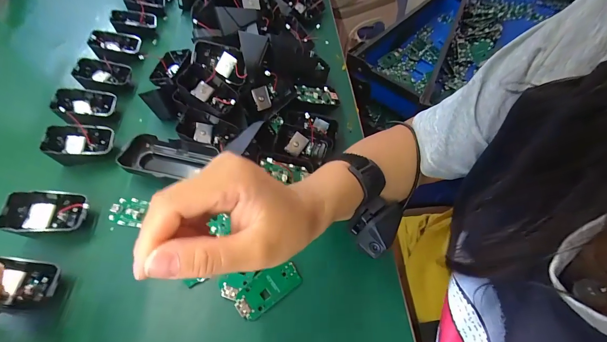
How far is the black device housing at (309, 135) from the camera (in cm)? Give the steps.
Opposite edges: (273, 123), (338, 123)
Real span ≈ 8.2 cm
Apparent span = 338 − 273 = 65 px
Focal length ≈ 290 px
Distance from the camera = focal length × real span ÷ apparent span = 290 × 8.2 ÷ 65 = 36.6 cm
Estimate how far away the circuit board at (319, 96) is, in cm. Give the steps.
Opposite edges: (296, 94), (338, 96)
Real span ≈ 5.8 cm
Apparent span = √((338 − 296)² + (96 − 94)²) = 42 px
Distance from the camera = focal length × real span ÷ apparent span = 290 × 5.8 ÷ 42 = 40.0 cm
